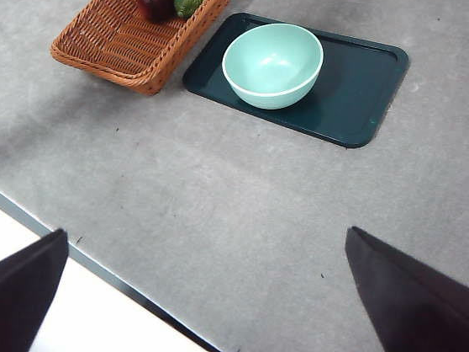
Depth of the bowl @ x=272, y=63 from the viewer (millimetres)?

I'd say 508 millimetres.

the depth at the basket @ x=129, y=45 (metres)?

It's roughly 0.601 metres from the lens.

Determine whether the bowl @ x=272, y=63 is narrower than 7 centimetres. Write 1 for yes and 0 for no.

0

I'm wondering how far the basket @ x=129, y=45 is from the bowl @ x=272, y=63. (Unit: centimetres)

Estimated: 23.6 centimetres.

